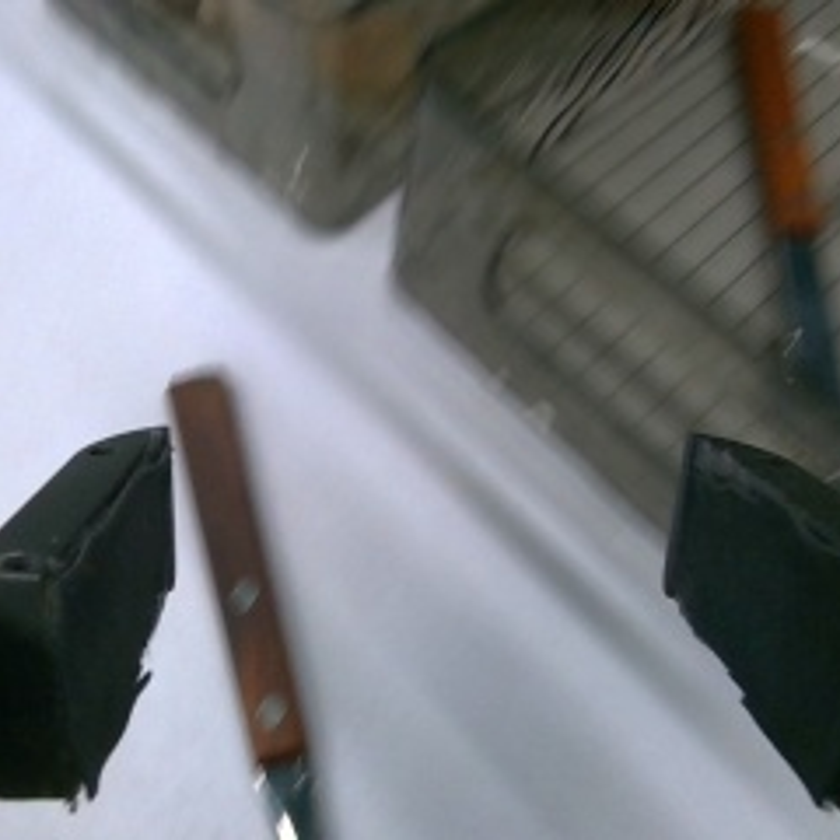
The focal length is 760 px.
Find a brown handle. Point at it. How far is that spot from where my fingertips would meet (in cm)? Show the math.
Where the fingertips would meet: at (405, 478), depth ~ 11.2 cm
Brown handle: at (208, 435), depth ~ 19.3 cm
Forward = object depth - fingertip depth = 19.3 - 11.2 = 8.1 cm
Right of the fingertips ~ -4.3 cm
Down from the fingertips ~ -0.5 cm
Distance = sqrt(forward**2 + right**2 + down**2) = sqrt(8.1**2 + (-4.3)**2 + (-0.5)**2) = 9.2 cm
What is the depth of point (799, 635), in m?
0.074
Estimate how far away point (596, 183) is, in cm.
23.7
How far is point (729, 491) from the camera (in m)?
0.087
